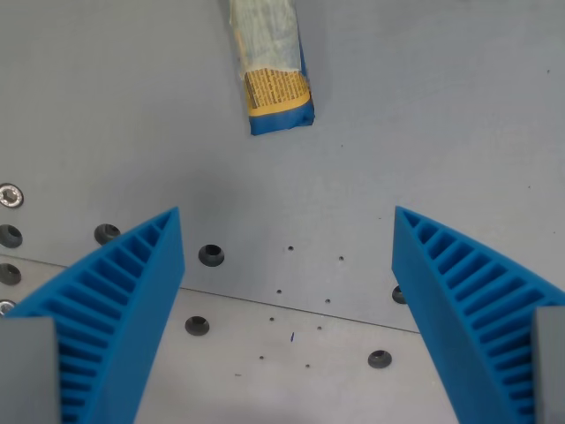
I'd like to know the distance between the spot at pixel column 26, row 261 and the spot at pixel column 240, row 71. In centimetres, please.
19.8 cm
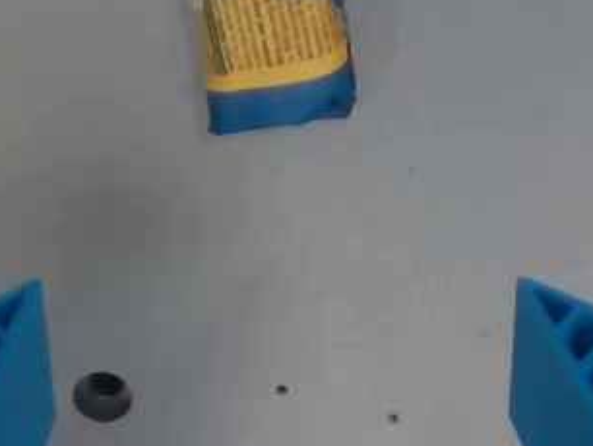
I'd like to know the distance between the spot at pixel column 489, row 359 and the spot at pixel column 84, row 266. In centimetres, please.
12.3 cm
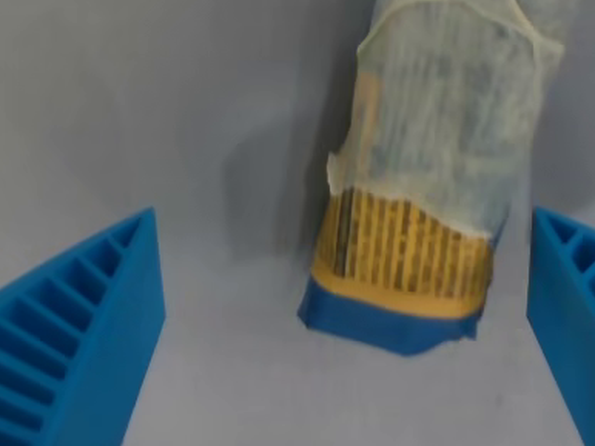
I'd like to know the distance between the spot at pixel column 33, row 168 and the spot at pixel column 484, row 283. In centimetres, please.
10.2 cm
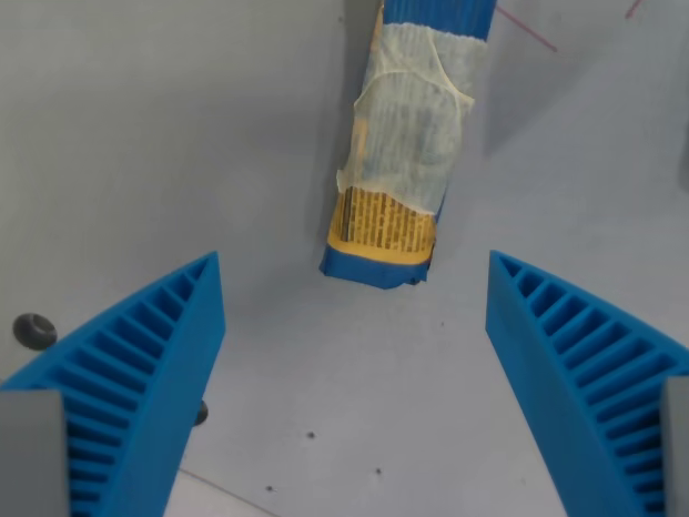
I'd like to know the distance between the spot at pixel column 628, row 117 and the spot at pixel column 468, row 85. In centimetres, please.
6.8 cm
